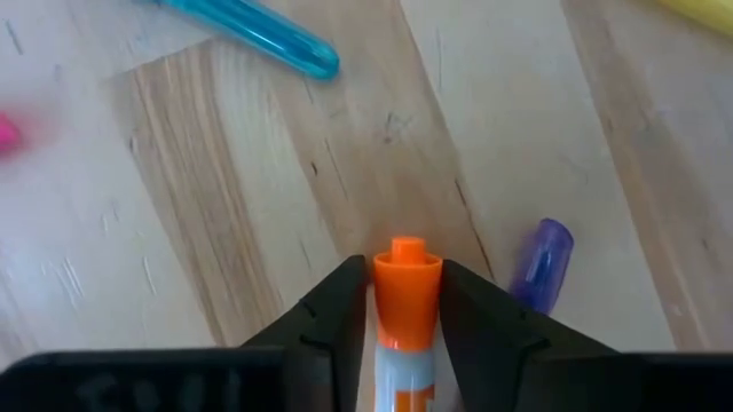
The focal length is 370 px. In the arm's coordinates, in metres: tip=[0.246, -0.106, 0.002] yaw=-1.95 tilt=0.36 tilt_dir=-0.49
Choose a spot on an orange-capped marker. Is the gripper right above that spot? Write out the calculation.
Orange-capped marker: pixel (406, 303)
Where the gripper would land: (404, 273)
Offset right in the image ≈ -0.001 m
Offset up in the image ≈ -0.006 m
Image right, in the arm's axes = (cos(yaw), sin(yaw)) = (cos(-1.95), sin(-1.95)) = (-0.370, -0.929)
Image up, in the arm's axes = (-sin(yaw), cos(yaw)) = (0.929, -0.370)
Move = offset right · image right + offset up · image up = -0.001 · (-0.370, -0.929) + (-0.006) · (0.929, -0.370) = (-0.005, 0.003) m
Target = tip + move = (0.246, -0.106) + (-0.005, 0.003) = (0.241, -0.103) m
Distance to move = √((-0.005)² + 0.003²) = 0.006 m
Lined up (within 0.02 m)? 0.006 < 0.02, so yes
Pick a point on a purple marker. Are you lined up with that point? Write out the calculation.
Purple marker: pixel (541, 263)
Where the gripper would land: (404, 273)
Offset right in the image ≈ 0.040 m
Offset up in the image ≈ 0.003 m
Image right, in the arm's axes = (cos(yaw), sin(yaw)) = (cos(-1.95), sin(-1.95)) = (-0.370, -0.929)
Image up, in the arm's axes = (-sin(yaw), cos(yaw)) = (0.929, -0.370)
Move = offset right · image right + offset up · image up = 0.040 · (-0.370, -0.929) + 0.003 · (0.929, -0.370) = (-0.012, -0.038) m
Target = tip + move = (0.246, -0.106) + (-0.012, -0.038) = (0.234, -0.144) m
Distance to move = √((-0.012)² + (-0.038)²) = 0.040 m
Lined up (within 0.02 m)? 0.040 ≥ 0.02, so no
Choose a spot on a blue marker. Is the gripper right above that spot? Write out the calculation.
Blue marker: pixel (254, 34)
Where the gripper would land: (404, 273)
Offset right in the image ≈ -0.040 m
Offset up in the image ≈ 0.065 m
Image right, in the arm's axes = (cos(yaw), sin(yaw)) = (cos(-1.95), sin(-1.95)) = (-0.370, -0.929)
Image up, in the arm's axes = (-sin(yaw), cos(yaw)) = (0.929, -0.370)
Move = offset right · image right + offset up · image up = -0.040 · (-0.370, -0.929) + 0.065 · (0.929, -0.370) = (0.075, 0.013) m
Target = tip + move = (0.246, -0.106) + (0.075, 0.013) = (0.321, -0.093) m
Distance to move = √(0.075² + 0.013²) = 0.076 m
Lined up (within 0.02 m)? 0.076 ≥ 0.02, so no
